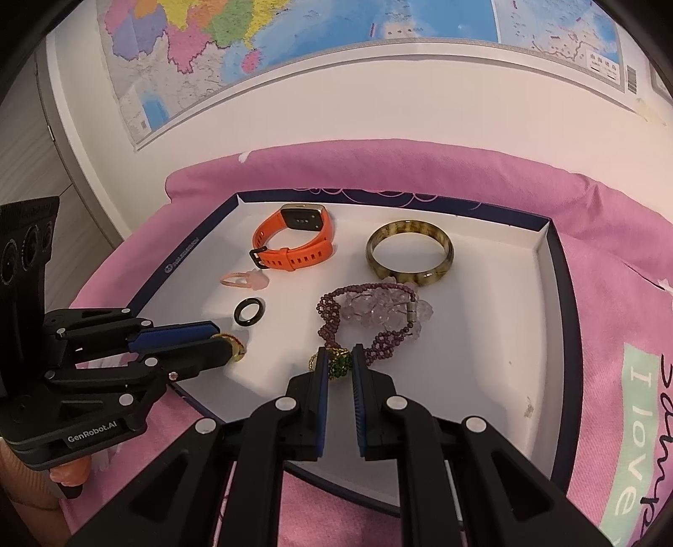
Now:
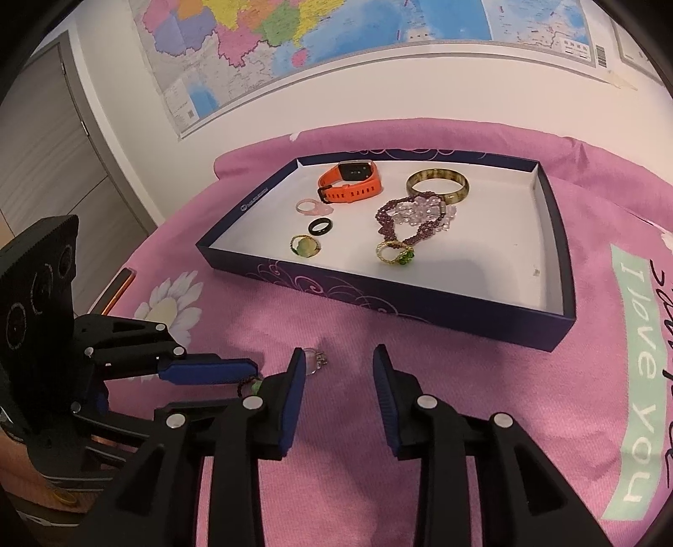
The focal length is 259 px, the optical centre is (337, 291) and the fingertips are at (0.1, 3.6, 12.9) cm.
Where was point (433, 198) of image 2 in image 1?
[399, 290]
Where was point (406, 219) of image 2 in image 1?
[358, 318]
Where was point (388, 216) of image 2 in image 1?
[335, 305]
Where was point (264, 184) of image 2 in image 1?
[195, 233]
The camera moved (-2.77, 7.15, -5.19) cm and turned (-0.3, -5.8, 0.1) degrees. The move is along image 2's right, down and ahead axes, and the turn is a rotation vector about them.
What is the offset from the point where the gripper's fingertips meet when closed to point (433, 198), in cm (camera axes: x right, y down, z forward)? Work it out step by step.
Same point in image 1: (399, 290)
Lens distortion: too large to triangulate
Estimated depth: about 18.1 cm
Right of the camera: about 7.3 cm
Down from the camera: about -7.2 cm
From the fingertips = (right, down, depth) - fingertips = (7.3, -7.2, 18.1) - (0.1, 3.6, 12.9) = (7.2, -10.8, 5.2) cm
Between the fingers? no
